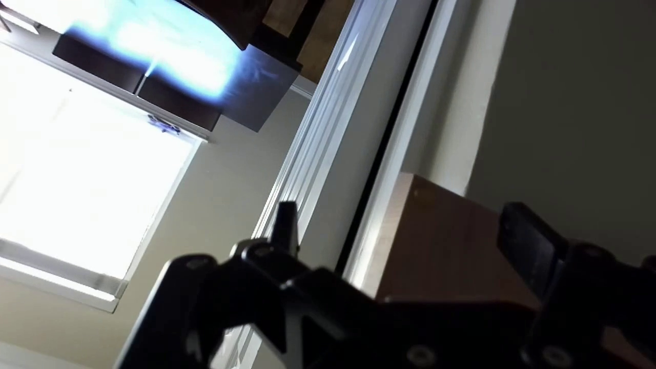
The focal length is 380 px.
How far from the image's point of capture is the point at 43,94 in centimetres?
254.0

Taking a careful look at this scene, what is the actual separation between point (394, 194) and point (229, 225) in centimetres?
276.3

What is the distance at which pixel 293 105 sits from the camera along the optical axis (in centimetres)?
317.2

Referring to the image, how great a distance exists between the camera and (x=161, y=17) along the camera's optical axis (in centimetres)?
144.5

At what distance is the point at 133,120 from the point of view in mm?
2699

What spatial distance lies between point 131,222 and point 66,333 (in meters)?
0.79

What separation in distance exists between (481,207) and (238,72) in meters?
1.71

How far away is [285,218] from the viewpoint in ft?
0.46

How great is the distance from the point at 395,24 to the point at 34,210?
2.93 m

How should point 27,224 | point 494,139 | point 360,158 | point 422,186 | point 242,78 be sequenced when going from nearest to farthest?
point 422,186
point 494,139
point 360,158
point 242,78
point 27,224

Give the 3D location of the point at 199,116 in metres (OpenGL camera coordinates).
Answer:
(-0.903, 0.481, -2.598)

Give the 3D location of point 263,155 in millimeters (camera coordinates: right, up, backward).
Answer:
(-532, 244, -3001)

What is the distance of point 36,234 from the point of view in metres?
2.46

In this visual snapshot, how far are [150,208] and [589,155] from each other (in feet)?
9.29

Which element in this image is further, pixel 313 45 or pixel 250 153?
pixel 250 153

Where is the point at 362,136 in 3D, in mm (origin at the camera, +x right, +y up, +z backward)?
(27, 42, -320)

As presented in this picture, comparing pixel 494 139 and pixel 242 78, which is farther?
pixel 242 78

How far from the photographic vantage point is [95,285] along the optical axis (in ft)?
8.29

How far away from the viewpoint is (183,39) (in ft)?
5.12

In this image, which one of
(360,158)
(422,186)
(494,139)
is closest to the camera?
(422,186)

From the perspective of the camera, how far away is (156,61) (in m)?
1.84

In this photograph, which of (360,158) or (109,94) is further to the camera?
(109,94)

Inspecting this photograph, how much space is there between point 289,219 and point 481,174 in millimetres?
124
